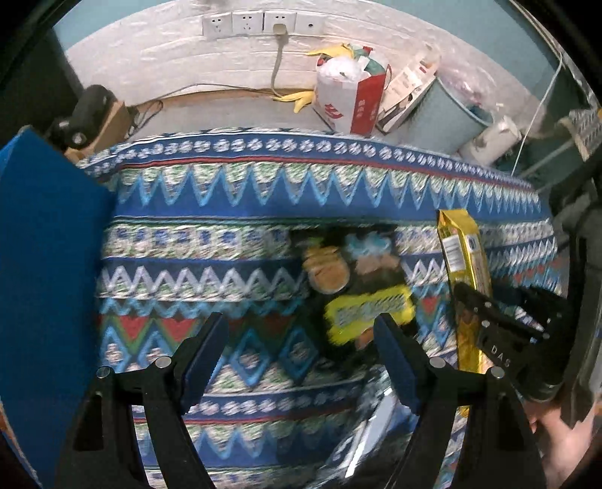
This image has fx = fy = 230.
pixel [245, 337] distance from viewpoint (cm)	15.4
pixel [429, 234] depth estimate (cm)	19.8
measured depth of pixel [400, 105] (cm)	55.9
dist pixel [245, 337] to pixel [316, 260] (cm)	7.8
